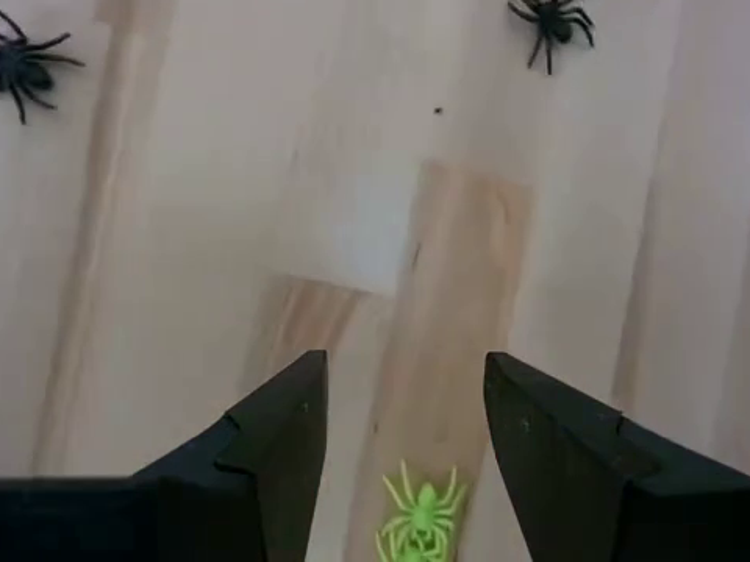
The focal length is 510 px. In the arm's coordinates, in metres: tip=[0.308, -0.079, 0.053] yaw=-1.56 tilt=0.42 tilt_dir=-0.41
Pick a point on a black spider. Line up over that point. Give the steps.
Black spider: pixel (19, 77)
Where the gripper would land: (361, 349)
Offset right in the image ≈ -0.103 m
Offset up in the image ≈ 0.083 m
Image right, in the arm's axes = (cos(yaw), sin(yaw)) = (cos(-1.56), sin(-1.56)) = (0.011, -1.000)
Image up, in the arm's axes = (-sin(yaw), cos(yaw)) = (1.000, 0.011)
Move = offset right * image right + offset up * image up = -0.103 * (0.011, -1.000) + 0.083 * (1.000, 0.011) = (0.082, 0.104) m
New position = tip + move = (0.308, -0.079) + (0.082, 0.104) = (0.390, 0.025) m
Length of the move = sqrt(0.082^2 + 0.104^2) = 0.132 m
Lined up already (within 0.02 m)? 0.132 >= 0.02, so no
